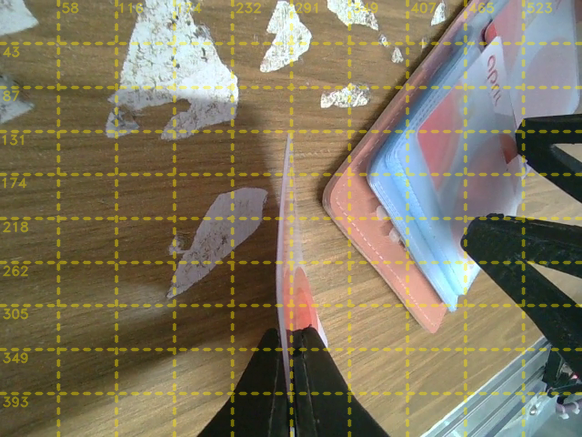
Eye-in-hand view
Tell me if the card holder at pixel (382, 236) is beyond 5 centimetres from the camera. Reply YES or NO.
YES

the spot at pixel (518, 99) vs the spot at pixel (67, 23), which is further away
spot at pixel (518, 99)

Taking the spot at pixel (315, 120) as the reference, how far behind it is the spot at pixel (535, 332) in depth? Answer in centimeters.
18.6

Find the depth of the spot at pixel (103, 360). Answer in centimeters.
8.7

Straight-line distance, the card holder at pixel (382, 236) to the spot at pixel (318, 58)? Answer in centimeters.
6.4

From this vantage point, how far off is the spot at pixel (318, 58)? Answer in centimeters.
9.9

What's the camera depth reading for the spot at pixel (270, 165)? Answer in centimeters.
10.0

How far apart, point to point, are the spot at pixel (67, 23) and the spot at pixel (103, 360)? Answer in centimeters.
7.4

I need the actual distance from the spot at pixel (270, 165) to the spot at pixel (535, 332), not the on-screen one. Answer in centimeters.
30.2

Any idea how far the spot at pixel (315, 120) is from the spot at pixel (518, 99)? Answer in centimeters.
11.1

